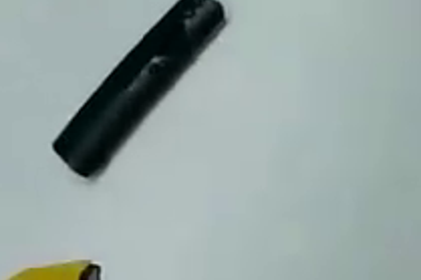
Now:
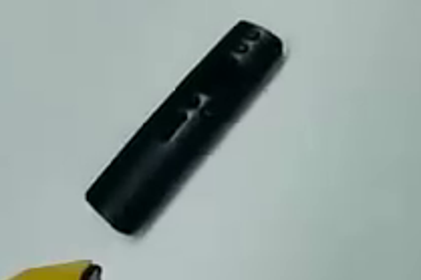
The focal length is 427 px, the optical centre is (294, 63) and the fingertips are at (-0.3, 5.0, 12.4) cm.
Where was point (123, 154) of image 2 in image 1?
[86, 108]
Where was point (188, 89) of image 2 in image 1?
[144, 50]
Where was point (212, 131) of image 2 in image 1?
[161, 83]
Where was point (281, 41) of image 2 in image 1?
[223, 7]
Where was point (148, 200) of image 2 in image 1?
[105, 145]
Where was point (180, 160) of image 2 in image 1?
[134, 108]
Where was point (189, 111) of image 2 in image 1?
[143, 68]
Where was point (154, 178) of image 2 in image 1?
[111, 128]
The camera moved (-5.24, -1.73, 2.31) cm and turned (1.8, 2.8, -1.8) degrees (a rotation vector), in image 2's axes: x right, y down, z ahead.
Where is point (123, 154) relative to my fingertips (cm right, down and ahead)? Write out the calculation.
Match in image 1: (86, 108)
Lens distortion: too large to triangulate
Depth by eye: about 22.5 cm
Right of the camera: about -9.7 cm
Down from the camera: about 5.1 cm
Offset = (right, down, depth) - fingertips = (-9.7, 5.1, 22.5) - (-0.3, 5.0, 12.4) = (-9.4, 0.1, 10.1) cm
Would closing now pinch that exact spot? no
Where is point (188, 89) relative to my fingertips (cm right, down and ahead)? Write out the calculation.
Match in image 1: (144, 50)
Lens distortion: too large to triangulate
Depth by eye: about 24.7 cm
Right of the camera: about -6.3 cm
Down from the camera: about 1.6 cm
Offset = (right, down, depth) - fingertips = (-6.3, 1.6, 24.7) - (-0.3, 5.0, 12.4) = (-6.0, -3.4, 12.3) cm
Would closing now pinch that exact spot? no
